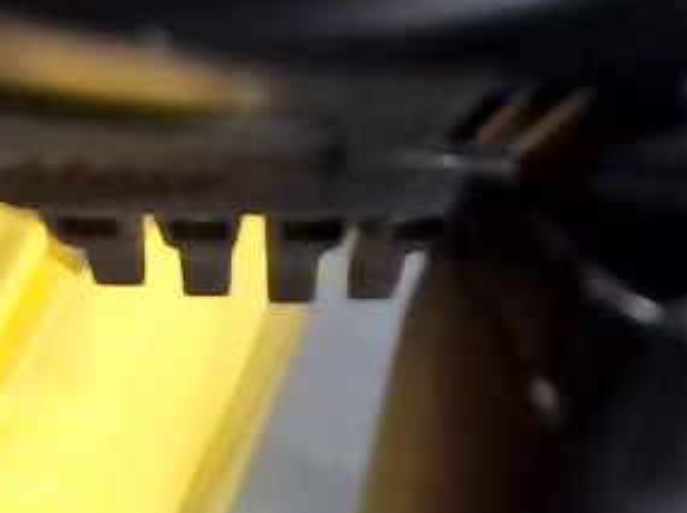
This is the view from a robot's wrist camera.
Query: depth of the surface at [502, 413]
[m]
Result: about 0.055 meters
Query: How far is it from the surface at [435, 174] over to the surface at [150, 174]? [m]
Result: about 0.026 meters
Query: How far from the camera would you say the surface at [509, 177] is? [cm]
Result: about 6.3 centimeters
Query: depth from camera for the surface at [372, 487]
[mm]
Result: about 74 millimeters
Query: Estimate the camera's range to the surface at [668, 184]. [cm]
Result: about 6.0 centimeters
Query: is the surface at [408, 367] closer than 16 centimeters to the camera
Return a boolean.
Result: true
